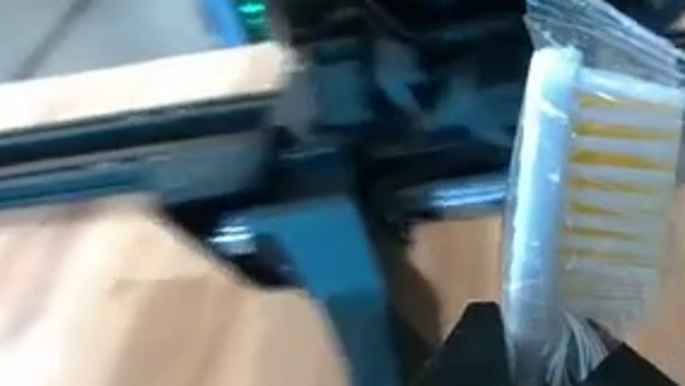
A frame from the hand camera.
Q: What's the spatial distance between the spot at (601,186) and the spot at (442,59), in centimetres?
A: Around 8.9 cm, point to point.
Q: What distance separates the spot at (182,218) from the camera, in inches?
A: Looks like 7.4 in.
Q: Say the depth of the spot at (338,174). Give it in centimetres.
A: Depth: 17.4 cm.
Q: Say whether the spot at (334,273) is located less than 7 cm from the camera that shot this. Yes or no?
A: no
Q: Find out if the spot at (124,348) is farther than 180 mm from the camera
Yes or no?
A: yes
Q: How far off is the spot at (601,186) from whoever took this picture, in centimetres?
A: It's roughly 8.7 cm from the lens.
